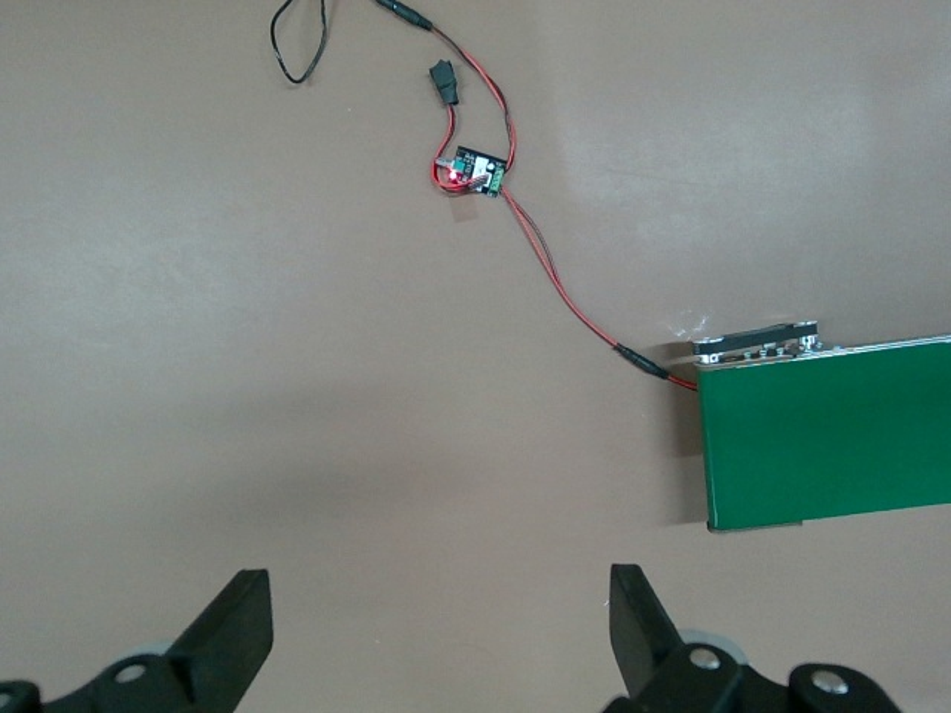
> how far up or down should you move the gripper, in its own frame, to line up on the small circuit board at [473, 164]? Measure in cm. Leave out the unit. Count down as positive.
-21
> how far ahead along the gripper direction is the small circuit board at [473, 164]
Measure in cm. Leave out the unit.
39
